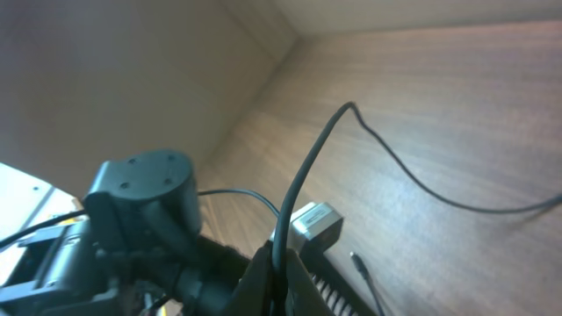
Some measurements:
**Question:** Distance of the spot at pixel (x=407, y=36) from the lens?
**Answer:** about 545 mm

**Question:** Estimate the camera's range to the spot at pixel (x=175, y=83).
**Answer:** about 794 mm

**Question:** Which is nearer to the camera, would you say: the spot at pixel (x=82, y=103) or the spot at pixel (x=98, y=283)?
**Answer:** the spot at pixel (x=98, y=283)

**Question:** In the actual world, the spot at pixel (x=104, y=40) is how far from the spot at pixel (x=175, y=83)?
**Answer:** about 191 mm

**Question:** Based on this photo, what's the distance between the spot at pixel (x=98, y=283) and the spot at pixel (x=82, y=103)?
**Answer:** about 671 mm

**Question:** What depth would a depth sensor at the camera report for the spot at pixel (x=17, y=186)?
**Answer:** about 1998 mm

**Question:** which one closer to camera, the spot at pixel (x=104, y=40) or the spot at pixel (x=494, y=25)?
**Answer:** the spot at pixel (x=494, y=25)

